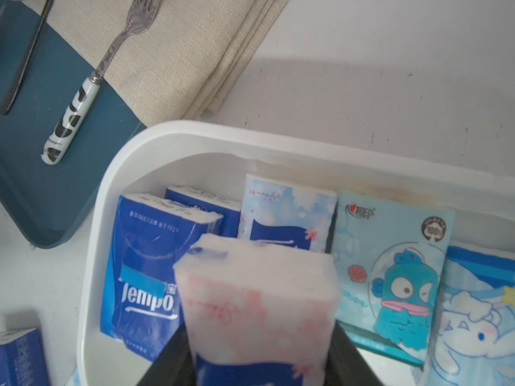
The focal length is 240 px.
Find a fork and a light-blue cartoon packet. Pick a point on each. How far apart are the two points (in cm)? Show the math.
Fork: pixel (144, 6), depth ≈ 16.5 cm
Light-blue cartoon packet: pixel (391, 238), depth ≈ 11.7 cm
Gap in the image plane ≈ 19.7 cm
Depth gap = 16.5 - 11.7 = 4.8 cm
Straight-line distance = √(gap in the image plane² + depth gap²) = √(19.7² + 4.8²) = 20.3 cm
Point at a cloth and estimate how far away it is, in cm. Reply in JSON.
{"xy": [173, 72], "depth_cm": 15.6}
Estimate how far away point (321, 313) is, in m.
0.06
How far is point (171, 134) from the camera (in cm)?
11.8
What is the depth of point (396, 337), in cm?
11.6
